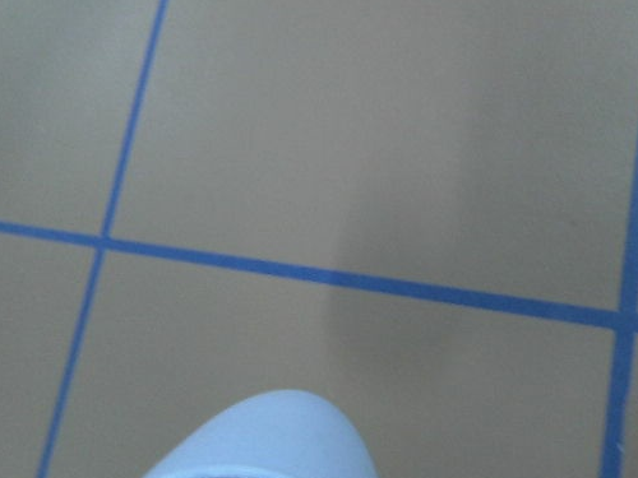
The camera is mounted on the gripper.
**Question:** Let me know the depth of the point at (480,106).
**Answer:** roughly 379 mm

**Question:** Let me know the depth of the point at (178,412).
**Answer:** roughly 419 mm

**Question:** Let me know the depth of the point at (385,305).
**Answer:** roughly 371 mm

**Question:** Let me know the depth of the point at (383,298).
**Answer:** roughly 373 mm

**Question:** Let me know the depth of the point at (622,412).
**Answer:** roughly 299 mm

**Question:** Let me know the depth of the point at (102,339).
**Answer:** roughly 467 mm

